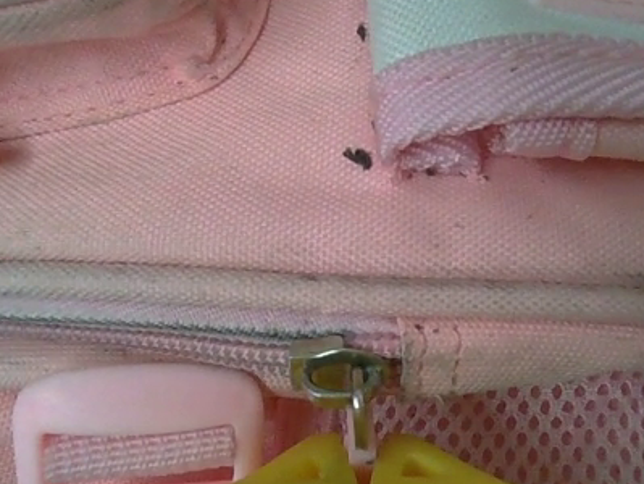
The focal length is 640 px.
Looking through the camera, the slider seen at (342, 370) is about 8 centimeters away.
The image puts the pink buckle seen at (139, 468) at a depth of 9 centimeters.
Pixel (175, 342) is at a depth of 9 centimeters.
